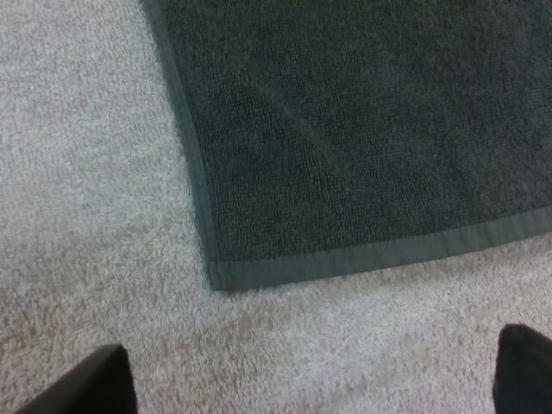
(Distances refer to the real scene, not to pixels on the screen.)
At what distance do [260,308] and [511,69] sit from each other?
0.163 m

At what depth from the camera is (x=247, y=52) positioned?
222 mm

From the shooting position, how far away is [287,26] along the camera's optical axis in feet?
0.750

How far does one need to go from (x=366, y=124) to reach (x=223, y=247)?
3.27 inches

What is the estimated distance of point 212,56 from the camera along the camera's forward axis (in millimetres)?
219

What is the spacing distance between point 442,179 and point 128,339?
0.487 feet

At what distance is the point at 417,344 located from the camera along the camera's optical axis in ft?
0.734

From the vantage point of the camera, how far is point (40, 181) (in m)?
0.198

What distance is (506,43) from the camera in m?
0.252

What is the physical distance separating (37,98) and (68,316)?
83mm

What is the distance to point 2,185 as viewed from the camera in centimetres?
19.5

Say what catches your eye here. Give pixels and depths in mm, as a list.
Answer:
- flat towel (362, 129): 231 mm

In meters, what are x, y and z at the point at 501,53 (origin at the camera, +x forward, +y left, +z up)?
(0.250, -0.101, 0.077)

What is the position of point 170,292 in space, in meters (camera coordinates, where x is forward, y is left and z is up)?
(0.204, 0.045, -0.030)

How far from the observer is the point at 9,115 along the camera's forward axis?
198mm
